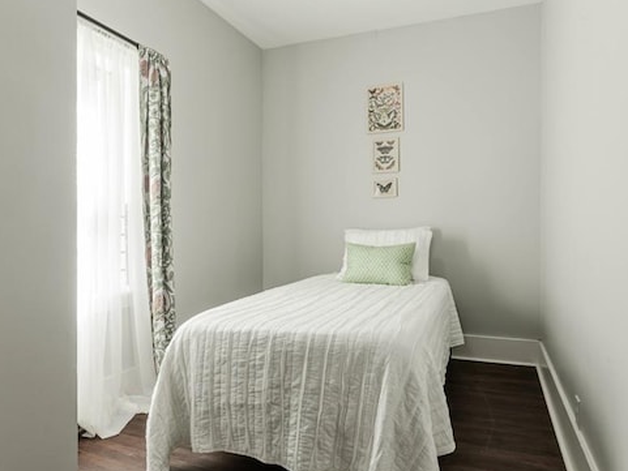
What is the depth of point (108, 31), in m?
2.265
